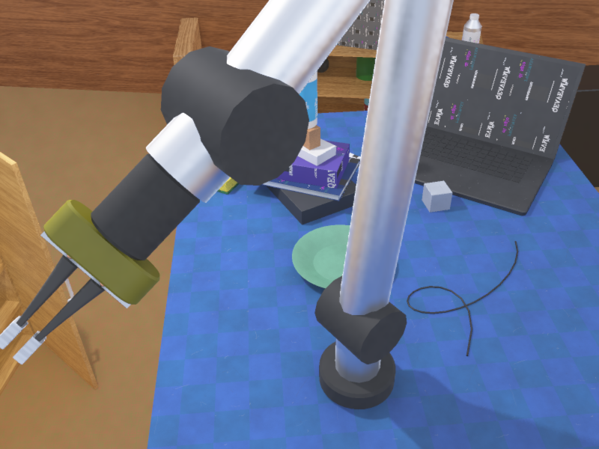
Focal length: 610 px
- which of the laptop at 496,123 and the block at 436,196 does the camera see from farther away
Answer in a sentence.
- The laptop lies farther out.
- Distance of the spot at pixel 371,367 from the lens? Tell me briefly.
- Maybe 0.87 m.
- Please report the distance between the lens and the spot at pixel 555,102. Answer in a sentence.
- It's roughly 1.35 m from the lens.
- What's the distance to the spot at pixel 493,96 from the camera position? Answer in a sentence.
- That's 1.41 m.
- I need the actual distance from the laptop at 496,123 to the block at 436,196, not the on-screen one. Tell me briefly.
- approx 0.32 m
